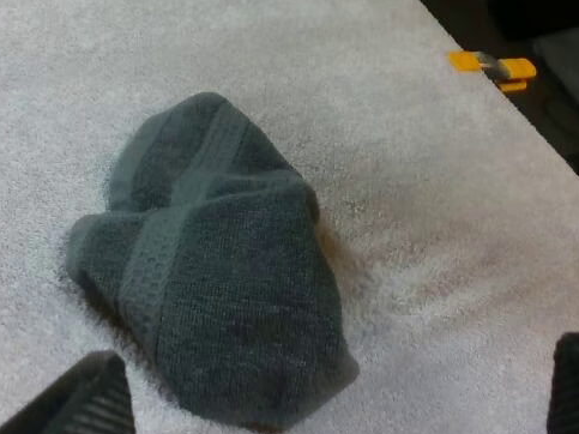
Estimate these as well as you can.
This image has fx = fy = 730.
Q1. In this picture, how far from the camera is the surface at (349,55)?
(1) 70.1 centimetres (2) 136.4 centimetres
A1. (1)

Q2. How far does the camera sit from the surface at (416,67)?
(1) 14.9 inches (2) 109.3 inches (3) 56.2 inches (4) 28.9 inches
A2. (4)

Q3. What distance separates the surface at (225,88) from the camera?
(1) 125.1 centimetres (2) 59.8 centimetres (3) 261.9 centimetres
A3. (2)

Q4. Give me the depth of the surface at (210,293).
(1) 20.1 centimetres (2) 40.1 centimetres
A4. (2)

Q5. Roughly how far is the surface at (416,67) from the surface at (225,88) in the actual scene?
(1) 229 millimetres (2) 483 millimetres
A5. (1)

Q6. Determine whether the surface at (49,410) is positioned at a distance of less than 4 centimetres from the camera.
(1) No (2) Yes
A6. (1)

